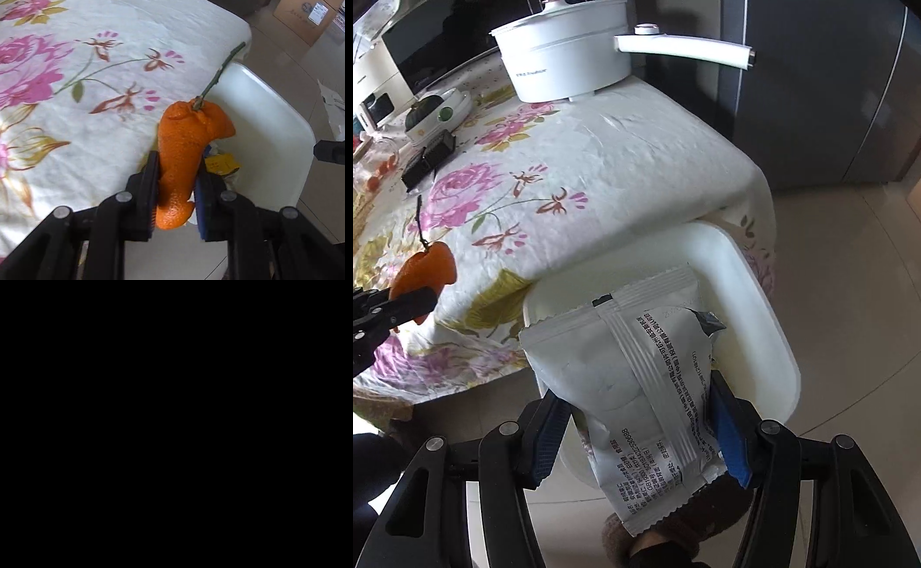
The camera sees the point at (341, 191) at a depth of 59 cm.
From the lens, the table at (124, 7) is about 25 cm away.
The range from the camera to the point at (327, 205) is 55 cm.
